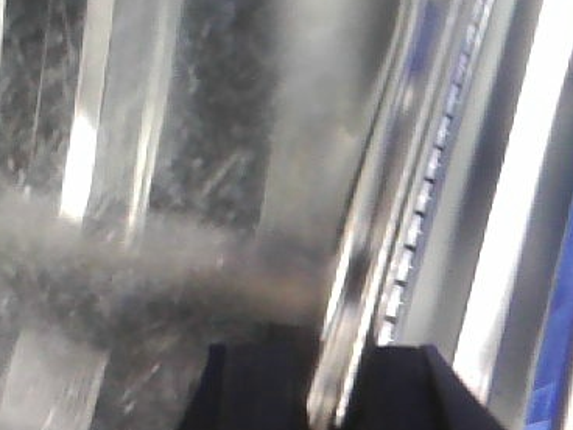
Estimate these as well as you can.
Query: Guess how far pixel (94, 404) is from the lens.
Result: About 201 millimeters.
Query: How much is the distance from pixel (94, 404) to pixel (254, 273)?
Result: Roughly 53 millimeters.
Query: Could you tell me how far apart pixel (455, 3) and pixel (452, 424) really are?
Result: Looks like 102 millimeters.
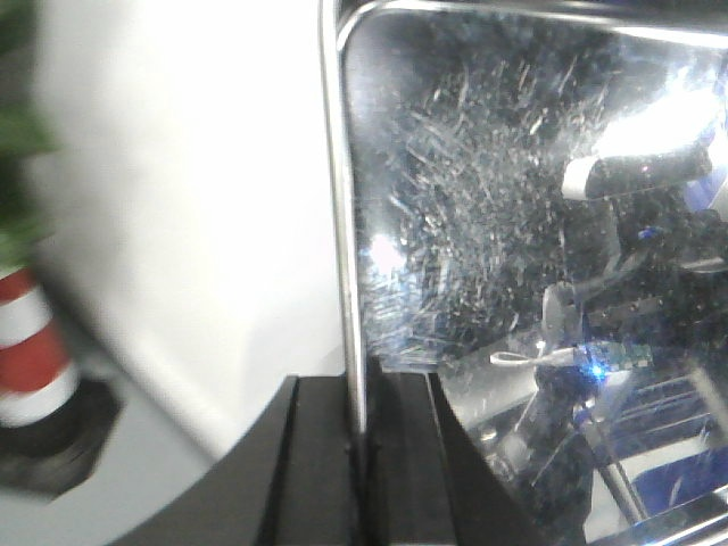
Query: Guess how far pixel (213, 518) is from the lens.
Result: About 70 millimeters.
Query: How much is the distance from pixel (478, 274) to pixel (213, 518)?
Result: Roughly 127 millimeters.
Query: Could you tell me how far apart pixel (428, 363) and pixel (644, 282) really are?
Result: Looks like 81 millimeters.
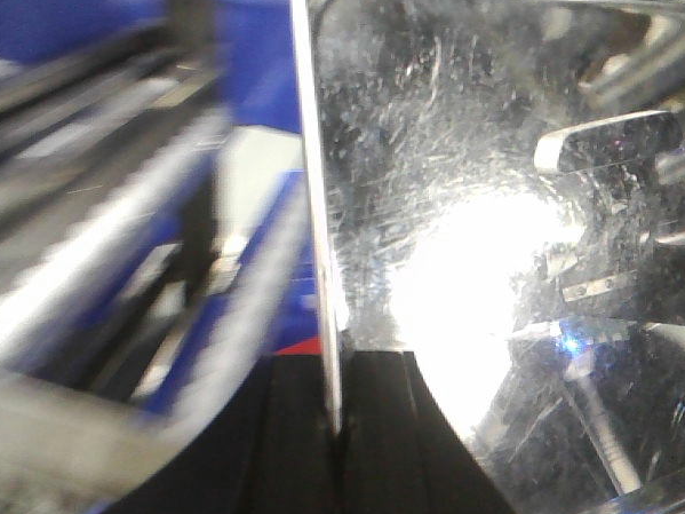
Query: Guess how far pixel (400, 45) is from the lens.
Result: About 149 millimeters.
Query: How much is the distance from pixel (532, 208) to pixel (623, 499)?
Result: Roughly 94 millimeters.
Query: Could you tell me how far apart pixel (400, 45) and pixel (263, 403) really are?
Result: Looks like 103 millimeters.
